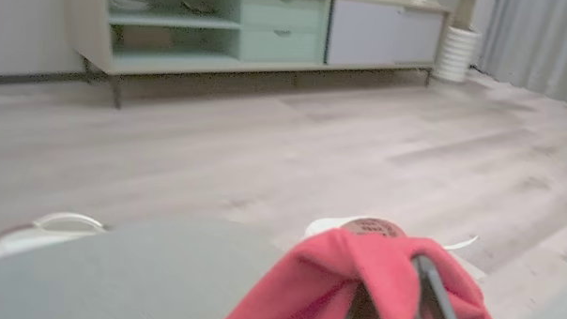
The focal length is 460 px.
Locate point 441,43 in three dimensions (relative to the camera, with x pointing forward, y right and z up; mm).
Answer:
(2885, 976, 730)

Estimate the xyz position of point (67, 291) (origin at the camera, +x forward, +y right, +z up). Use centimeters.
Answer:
(51.6, -21.8, -13.7)

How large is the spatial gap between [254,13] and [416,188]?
105.3 centimetres

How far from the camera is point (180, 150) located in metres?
1.75

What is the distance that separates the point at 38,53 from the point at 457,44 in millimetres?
2304

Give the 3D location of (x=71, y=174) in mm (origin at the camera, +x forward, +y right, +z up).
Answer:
(1539, -608, -53)

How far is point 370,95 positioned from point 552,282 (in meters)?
1.67

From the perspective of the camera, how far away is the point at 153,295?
1.688 ft

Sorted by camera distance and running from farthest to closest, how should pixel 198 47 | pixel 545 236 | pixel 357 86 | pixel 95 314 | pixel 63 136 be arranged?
pixel 357 86 > pixel 198 47 > pixel 63 136 > pixel 545 236 > pixel 95 314

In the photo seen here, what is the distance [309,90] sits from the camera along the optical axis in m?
2.60

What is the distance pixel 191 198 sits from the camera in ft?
4.78

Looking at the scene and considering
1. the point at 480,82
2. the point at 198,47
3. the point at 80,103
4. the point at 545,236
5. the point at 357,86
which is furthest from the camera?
the point at 480,82

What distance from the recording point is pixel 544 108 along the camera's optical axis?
2.97 meters

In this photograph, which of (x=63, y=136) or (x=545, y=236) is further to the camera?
(x=63, y=136)

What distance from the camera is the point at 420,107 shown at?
2.57 m

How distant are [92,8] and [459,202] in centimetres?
147.1

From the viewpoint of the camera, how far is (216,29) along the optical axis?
7.605 feet

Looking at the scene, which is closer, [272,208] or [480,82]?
[272,208]

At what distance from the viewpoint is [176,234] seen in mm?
632

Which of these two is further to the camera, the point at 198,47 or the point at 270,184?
the point at 198,47

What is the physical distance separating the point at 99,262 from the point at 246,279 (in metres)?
0.16

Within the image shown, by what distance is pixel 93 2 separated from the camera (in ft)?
6.24

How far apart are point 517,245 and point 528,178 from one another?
2.030 feet
